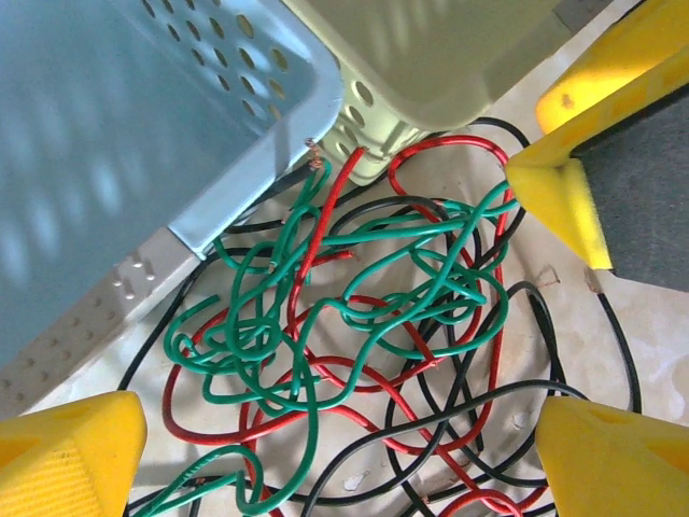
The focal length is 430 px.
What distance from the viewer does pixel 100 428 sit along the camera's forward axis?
79 mm

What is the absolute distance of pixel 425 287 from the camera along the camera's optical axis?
0.19m

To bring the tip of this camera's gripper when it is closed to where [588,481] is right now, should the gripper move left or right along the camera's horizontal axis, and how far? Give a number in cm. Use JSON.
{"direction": "right", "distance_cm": 4.6}

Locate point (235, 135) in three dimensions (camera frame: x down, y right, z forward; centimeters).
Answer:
(-5.8, -4.6, 19.2)

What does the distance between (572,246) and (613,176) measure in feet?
0.09

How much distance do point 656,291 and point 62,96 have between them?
297 millimetres

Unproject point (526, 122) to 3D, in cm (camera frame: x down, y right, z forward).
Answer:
(-7.3, 9.9, 21.9)

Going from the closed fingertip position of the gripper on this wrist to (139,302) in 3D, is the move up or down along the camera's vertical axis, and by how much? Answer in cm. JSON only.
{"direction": "up", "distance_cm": 2.5}

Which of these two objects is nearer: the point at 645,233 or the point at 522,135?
the point at 645,233

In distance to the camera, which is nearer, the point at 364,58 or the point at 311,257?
the point at 364,58

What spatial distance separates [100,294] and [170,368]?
0.09 metres

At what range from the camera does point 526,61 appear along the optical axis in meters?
0.13

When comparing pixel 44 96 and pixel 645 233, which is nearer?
pixel 645 233

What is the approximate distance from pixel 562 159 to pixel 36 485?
0.382ft

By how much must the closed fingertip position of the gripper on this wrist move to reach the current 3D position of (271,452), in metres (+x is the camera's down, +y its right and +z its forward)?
(0.045, -0.028, 0.082)

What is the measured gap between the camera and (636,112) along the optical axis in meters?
0.08

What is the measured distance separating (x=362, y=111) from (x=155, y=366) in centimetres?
13.0

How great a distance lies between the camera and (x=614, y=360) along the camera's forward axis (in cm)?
20.5

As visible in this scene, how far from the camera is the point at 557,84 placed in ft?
0.47

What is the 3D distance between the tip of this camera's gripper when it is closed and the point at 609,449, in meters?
0.05

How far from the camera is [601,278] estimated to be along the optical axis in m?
0.21

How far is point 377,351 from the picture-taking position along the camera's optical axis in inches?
7.44

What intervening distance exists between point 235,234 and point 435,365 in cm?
10.7

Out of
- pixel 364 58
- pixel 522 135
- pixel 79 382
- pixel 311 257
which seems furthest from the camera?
pixel 522 135

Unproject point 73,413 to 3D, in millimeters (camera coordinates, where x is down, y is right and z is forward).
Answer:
(29, -51, 81)

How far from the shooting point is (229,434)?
165 millimetres

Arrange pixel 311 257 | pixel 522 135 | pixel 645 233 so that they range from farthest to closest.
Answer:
pixel 522 135 → pixel 311 257 → pixel 645 233
